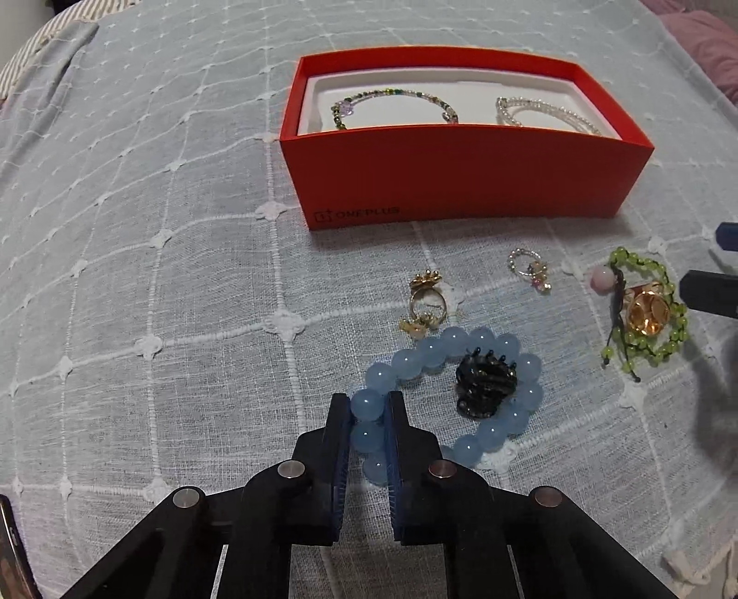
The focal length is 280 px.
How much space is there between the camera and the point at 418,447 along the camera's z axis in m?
0.087

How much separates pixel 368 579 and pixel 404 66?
252mm

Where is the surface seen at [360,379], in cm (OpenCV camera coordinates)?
(-0.3, 2.7, 12.8)

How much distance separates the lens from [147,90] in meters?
0.299

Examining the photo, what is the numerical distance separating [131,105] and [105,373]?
0.366m

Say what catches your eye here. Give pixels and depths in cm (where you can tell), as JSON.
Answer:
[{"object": "green bead bracelet", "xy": [664, 343]}, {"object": "small silver charm ring", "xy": [531, 267]}, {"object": "gold ring", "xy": [427, 300]}, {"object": "red box", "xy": [461, 175], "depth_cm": 13.6}, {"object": "pale blue bead bracelet", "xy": [503, 343]}]

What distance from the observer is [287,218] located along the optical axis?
168 millimetres

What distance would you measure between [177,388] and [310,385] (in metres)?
0.063

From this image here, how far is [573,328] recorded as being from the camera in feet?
0.431

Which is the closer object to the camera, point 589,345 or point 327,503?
point 327,503

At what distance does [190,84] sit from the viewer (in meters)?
0.276

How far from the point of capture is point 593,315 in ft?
0.437

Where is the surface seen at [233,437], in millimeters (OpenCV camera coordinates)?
(-54, 52, 121)

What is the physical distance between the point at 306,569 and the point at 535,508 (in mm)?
87

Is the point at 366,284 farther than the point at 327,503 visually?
Yes

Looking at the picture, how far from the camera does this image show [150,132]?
0.236 m

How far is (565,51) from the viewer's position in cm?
27.0
